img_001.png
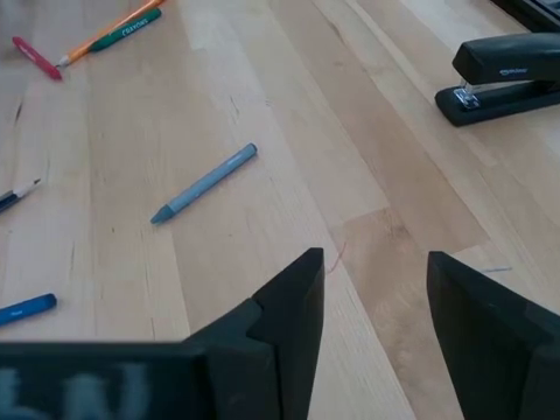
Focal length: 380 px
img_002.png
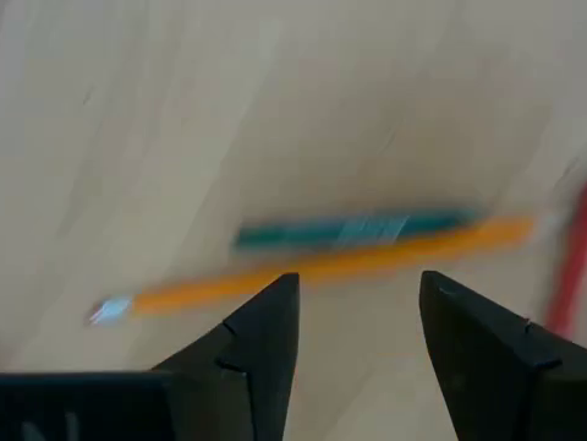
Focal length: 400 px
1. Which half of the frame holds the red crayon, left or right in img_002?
Right.
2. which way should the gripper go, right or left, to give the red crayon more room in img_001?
Right.
